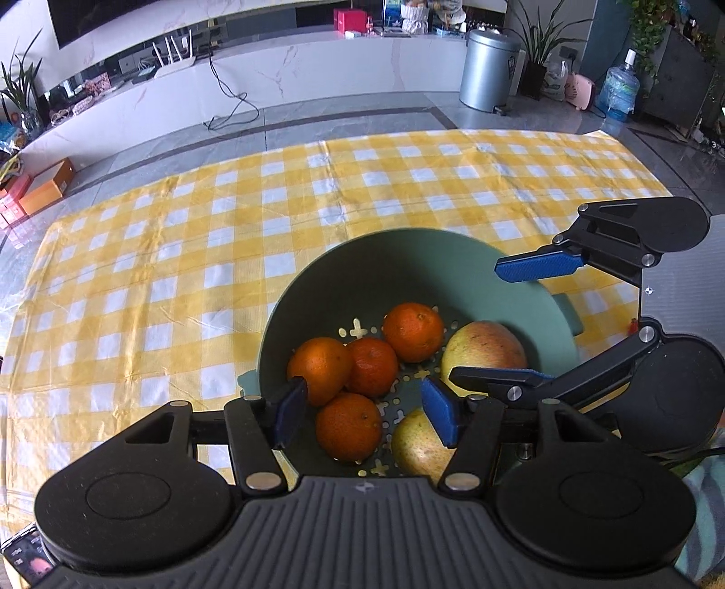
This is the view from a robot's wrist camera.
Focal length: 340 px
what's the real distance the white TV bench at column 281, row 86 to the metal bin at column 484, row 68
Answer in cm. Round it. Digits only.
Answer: 95
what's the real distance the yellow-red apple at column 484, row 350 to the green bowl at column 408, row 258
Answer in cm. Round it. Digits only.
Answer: 9
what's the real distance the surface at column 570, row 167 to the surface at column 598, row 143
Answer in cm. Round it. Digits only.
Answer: 20
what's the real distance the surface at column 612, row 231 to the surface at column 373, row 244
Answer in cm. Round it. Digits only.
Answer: 16
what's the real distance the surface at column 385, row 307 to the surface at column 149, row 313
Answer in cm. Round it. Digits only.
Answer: 23
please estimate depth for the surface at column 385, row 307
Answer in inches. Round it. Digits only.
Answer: 11
